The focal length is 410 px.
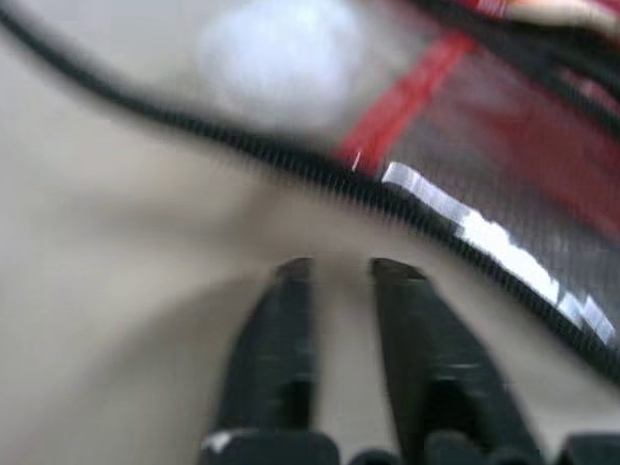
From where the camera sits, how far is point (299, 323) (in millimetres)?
72

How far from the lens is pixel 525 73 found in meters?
0.159

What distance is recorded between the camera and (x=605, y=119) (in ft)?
0.492

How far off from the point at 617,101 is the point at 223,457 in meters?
0.188

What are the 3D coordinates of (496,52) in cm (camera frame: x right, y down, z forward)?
(7.5, -7.3, 16.3)

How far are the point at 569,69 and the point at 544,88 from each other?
2.1 cm

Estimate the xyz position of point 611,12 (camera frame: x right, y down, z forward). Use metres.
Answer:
(0.131, -0.096, 0.176)

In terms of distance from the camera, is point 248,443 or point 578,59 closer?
point 248,443

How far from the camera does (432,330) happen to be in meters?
0.070

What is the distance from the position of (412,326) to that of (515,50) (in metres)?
0.141

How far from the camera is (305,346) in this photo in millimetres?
67

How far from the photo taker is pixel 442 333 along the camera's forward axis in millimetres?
70

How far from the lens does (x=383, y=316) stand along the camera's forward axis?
0.084 metres

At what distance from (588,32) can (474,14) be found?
49mm

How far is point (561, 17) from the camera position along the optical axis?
0.179 m

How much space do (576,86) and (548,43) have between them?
0.106 feet

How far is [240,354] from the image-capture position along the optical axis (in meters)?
0.068

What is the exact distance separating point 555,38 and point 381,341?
6.75 inches

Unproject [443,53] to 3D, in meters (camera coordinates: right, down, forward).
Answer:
(0.053, -0.071, 0.160)
